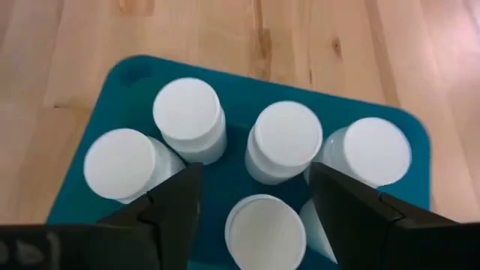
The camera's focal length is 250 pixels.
Measured from the gripper's fingertips, the farther of the teal basket at (139, 76) and the white cap at (265, 238) is the teal basket.
Left/right direction to push the teal basket at (139, 76) to the pale round cap at (289, 133): right.
For the teal basket at (139, 76) versus the pale round cap at (289, 133) in the camera frame, the vertical direction is up.
